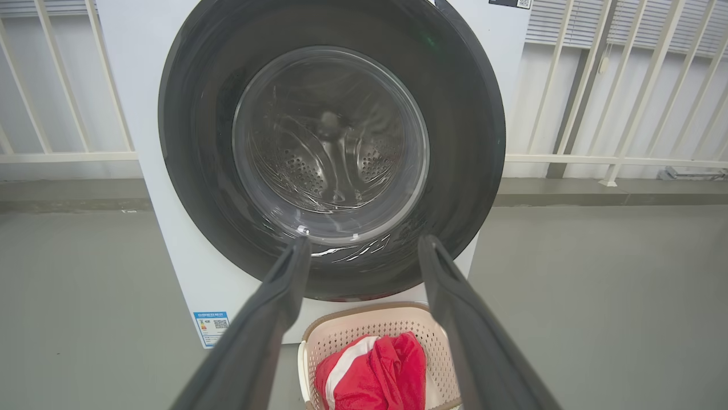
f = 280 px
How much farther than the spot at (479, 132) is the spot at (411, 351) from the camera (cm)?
17.4cm.
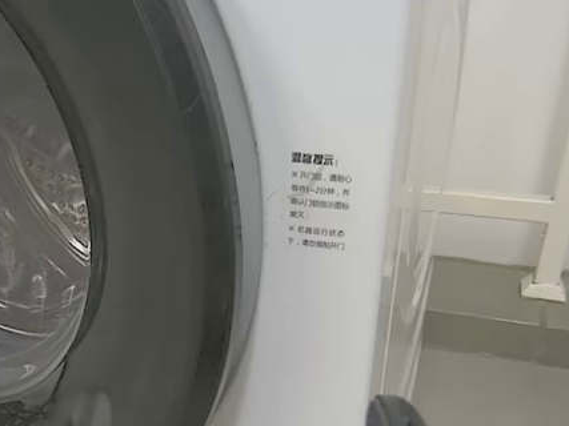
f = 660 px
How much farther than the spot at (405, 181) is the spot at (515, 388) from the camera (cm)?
70.1cm.
